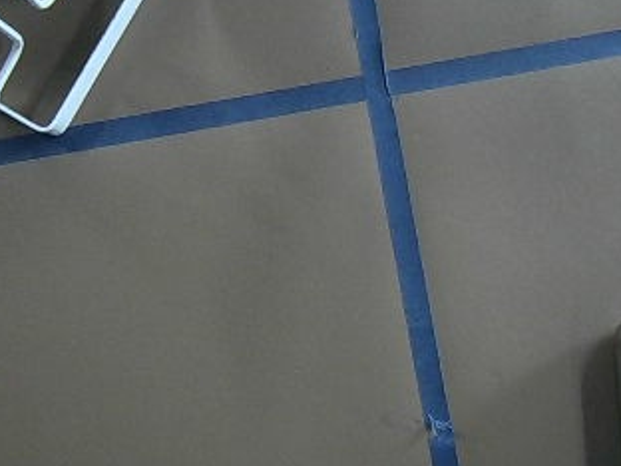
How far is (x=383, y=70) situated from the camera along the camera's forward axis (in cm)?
35.2

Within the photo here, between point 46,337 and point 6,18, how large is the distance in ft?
0.396

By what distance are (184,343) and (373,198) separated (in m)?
0.090

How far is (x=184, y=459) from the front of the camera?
0.352 metres

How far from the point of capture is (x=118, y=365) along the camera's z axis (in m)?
0.353

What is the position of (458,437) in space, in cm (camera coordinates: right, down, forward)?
(5.6, 7.7, 34.9)

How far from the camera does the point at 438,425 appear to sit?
0.349m

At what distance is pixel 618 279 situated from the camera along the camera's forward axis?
0.348 metres

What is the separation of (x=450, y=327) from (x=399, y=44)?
11.0 centimetres

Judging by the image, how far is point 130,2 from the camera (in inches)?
13.84

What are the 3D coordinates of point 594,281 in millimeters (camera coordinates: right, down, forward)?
(108, 19, 348)

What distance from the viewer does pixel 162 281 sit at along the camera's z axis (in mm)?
353

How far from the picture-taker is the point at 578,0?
35.0 centimetres

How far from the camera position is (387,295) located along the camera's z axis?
13.80 inches

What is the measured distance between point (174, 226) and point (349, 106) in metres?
0.080

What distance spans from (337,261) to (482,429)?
0.084 metres

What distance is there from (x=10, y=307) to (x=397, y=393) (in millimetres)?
149

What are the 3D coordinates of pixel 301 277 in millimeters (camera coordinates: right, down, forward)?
(-3, 17, 352)
